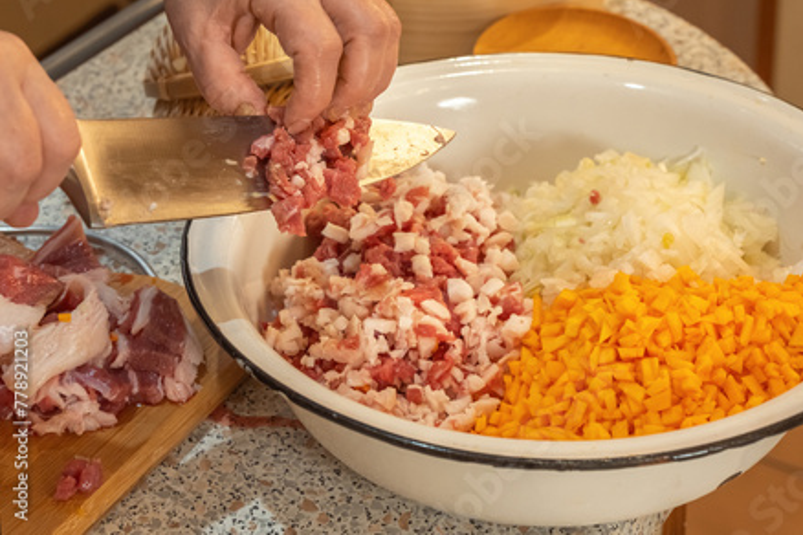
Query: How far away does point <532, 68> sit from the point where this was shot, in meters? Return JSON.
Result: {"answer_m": 0.906}
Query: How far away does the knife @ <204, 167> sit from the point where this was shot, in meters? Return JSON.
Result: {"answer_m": 0.752}
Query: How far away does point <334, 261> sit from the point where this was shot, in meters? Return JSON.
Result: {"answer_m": 0.819}
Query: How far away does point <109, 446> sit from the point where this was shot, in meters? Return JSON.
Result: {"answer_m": 0.740}
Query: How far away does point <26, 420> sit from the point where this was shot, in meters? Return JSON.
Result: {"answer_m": 0.746}
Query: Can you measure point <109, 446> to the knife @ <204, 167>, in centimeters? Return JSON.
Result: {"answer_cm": 14.1}
